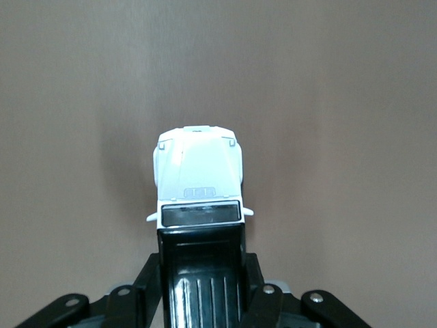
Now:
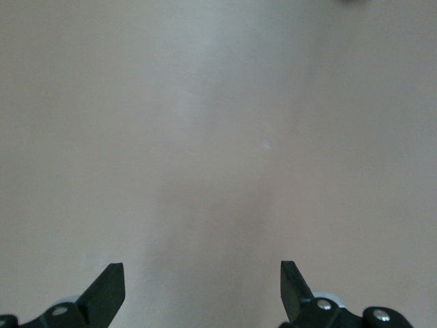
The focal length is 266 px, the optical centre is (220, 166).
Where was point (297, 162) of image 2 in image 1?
out of view
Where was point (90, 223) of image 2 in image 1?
out of view
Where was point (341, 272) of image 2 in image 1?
out of view
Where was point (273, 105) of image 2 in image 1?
out of view
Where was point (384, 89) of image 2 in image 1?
out of view
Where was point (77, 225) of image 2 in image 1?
out of view
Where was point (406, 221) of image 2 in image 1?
out of view
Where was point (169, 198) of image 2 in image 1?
out of view
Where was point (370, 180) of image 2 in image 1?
out of view
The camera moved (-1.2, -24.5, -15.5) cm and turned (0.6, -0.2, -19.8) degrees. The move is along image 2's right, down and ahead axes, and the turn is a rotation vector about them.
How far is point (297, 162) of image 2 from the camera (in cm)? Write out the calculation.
In image 1: out of view, so can't triangulate
Depth ≈ 32.1 cm
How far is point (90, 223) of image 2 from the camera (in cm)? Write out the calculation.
In image 1: out of view, so can't triangulate
Depth ≈ 30.6 cm
